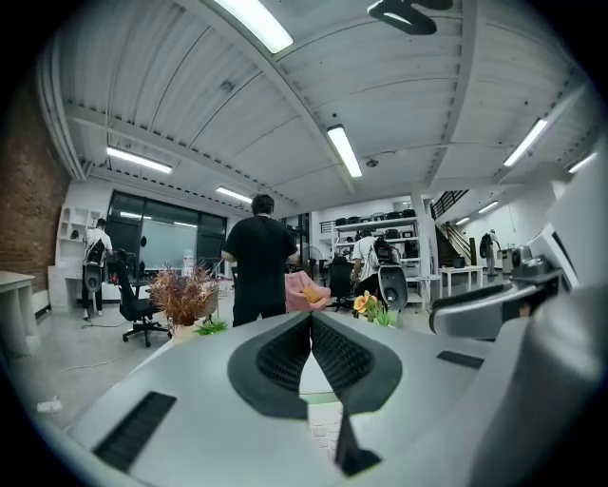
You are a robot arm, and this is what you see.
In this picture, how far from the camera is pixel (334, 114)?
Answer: ~1445 mm
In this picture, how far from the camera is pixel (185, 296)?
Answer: ~292 mm
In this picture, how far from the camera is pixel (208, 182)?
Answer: ~2842 mm
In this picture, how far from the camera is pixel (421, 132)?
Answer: ~1471 mm
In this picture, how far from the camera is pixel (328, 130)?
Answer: ~1425 mm
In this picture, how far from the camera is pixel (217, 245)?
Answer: ~4092 mm
